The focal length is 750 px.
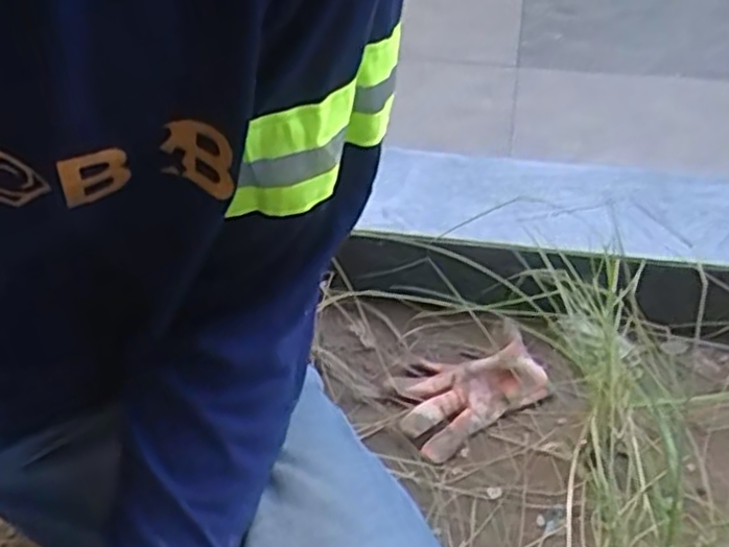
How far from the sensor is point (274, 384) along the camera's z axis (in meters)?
0.382

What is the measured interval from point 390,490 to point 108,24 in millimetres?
314

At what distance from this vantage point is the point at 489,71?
179.6 centimetres

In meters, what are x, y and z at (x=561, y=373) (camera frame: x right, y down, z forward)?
(0.211, 0.107, 0.806)

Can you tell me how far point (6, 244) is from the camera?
0.296 metres

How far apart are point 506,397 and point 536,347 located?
0.245ft

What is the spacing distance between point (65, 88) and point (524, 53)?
1.793m

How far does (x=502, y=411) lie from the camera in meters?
0.779

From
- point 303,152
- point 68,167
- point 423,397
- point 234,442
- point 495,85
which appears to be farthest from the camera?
point 495,85

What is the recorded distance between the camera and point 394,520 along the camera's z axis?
416 mm

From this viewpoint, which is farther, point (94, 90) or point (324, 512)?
point (324, 512)

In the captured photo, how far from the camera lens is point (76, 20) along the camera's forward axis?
0.704 feet

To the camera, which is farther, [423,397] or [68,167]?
[423,397]

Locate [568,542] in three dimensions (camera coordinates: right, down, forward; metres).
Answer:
(0.184, 0.242, 0.676)

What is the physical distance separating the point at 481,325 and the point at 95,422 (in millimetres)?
496

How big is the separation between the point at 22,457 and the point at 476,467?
450 mm

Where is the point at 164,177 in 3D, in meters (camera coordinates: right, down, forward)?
(-0.077, -0.037, 0.288)

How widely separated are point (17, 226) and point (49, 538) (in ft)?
0.766

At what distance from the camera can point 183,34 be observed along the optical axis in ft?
0.750

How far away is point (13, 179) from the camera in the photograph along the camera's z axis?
0.844ft

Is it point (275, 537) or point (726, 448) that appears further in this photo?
point (726, 448)

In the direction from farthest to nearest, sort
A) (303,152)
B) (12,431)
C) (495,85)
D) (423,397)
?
(495,85), (423,397), (12,431), (303,152)

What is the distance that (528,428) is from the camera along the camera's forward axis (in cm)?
77.6
